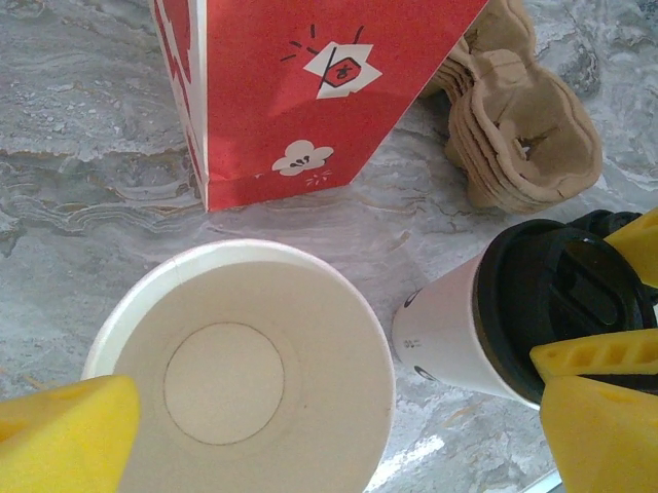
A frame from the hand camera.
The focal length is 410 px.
### Which would be the incorrect pick if the instruction was 'take the one on the right in this view', the open white cup at column 226, row 380 or the cup carriers at column 524, row 144?
A) the cup carriers
B) the open white cup
B

### Is the cup carriers at column 524, row 144 in the direction the gripper goes when it moves right in the camera image?
A) yes
B) no
A

### Turn this picture through a half turn: is the takeout coffee at column 442, row 329 then on the left or right of it?
A) right
B) left
B

### If the photo were rotated 90 degrees clockwise, which would be further right: the takeout coffee at column 442, row 329 or the cup carriers at column 524, row 144?
A) the takeout coffee
B) the cup carriers
B

### If the robot turned its wrist camera as little as possible so that the takeout coffee at column 442, row 329 just slipped out of view, would it turn left or right?
A) left
B) right
A

### With a depth crop keeping only points farther than some threshold, which of the cup carriers at column 524, row 144 or the open white cup at column 226, row 380 could be kept while the other is removed?
A) the cup carriers
B) the open white cup
A

